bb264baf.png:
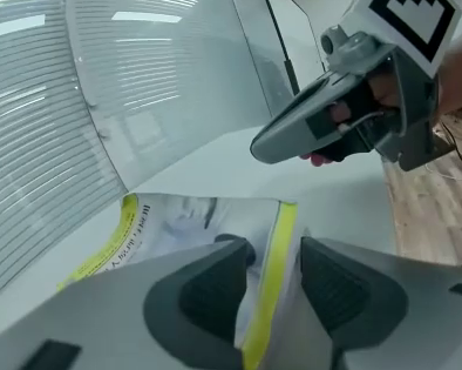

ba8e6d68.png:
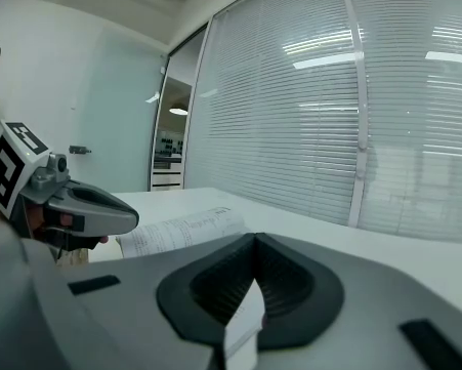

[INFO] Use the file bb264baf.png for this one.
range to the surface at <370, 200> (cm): 15.5
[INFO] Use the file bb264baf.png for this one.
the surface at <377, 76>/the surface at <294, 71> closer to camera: surface at <377, 76>
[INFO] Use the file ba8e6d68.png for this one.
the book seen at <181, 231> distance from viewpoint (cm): 28.5
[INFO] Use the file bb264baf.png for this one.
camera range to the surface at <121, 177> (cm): 53.0
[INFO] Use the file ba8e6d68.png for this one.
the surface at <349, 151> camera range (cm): 43.5
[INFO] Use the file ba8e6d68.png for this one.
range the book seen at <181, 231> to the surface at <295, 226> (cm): 33.9
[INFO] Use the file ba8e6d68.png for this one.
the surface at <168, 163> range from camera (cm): 233.0
